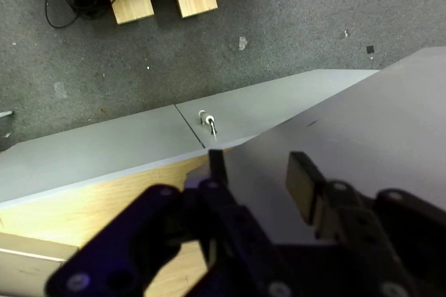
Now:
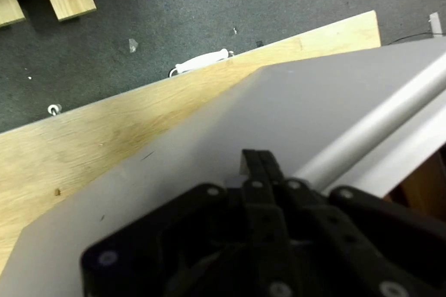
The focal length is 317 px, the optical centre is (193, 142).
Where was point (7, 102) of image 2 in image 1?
[127, 89]
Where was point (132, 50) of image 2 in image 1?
[242, 47]
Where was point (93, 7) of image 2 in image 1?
[215, 6]
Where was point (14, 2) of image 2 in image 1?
[147, 0]
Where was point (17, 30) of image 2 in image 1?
[142, 23]
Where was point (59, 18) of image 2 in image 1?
[183, 15]
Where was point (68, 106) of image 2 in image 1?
[177, 97]
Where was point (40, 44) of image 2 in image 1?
[160, 37]
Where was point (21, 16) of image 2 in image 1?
[151, 13]
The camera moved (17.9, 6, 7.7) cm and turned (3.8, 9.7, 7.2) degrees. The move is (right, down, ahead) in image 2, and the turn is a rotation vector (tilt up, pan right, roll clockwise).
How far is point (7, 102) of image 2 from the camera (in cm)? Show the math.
Same point in image 1: (127, 89)
Lens distortion: small
Corrected for the turn = (127, 89) rotated by (-3.8, -9.7, -7.2) degrees = (64, 121)
Disparity in x = 64 - 7 = 57 px
Pixels from centre = 64 - 193 = -129 px
Depth = (focal length * move right - pixels from centre * move ahead) / disparity = (317 * 17.9 - (-129) * 7.7) / 57 = (5674.3 - (-993.3)) / 57 = 6667.6 / 57 = 117.0 cm
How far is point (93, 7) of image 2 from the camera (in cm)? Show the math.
Same point in image 1: (215, 6)
Lens distortion: small
Corrected for the turn = (215, 6) rotated by (-3.8, -9.7, -7.2) degrees = (146, 31)
Disparity in x = 146 - 93 = 53 px
Pixels from centre = 146 - 193 = -47 px
Depth = (focal length * move right - pixels from centre * move ahead) / disparity = (317 * 17.9 - (-47) * 7.7) / 53 = (5674.3 - (-361.9)) / 53 = 6036.2 / 53 = 113.9 cm
